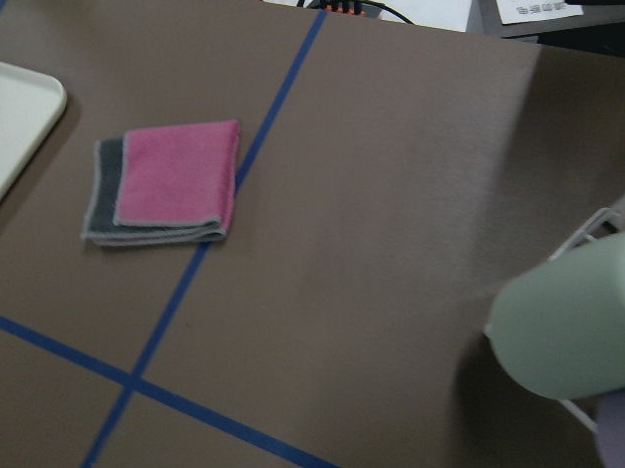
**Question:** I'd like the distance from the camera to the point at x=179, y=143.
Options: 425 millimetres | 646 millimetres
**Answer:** 425 millimetres

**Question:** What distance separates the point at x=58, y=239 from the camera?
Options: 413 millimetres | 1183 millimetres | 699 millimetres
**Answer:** 413 millimetres

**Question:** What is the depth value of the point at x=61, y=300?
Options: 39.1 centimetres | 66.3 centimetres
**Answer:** 39.1 centimetres

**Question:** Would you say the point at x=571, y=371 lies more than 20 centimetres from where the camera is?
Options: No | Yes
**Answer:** Yes

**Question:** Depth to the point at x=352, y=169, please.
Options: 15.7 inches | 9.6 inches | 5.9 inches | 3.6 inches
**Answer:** 15.7 inches

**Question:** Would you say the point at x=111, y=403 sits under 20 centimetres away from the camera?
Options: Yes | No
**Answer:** No

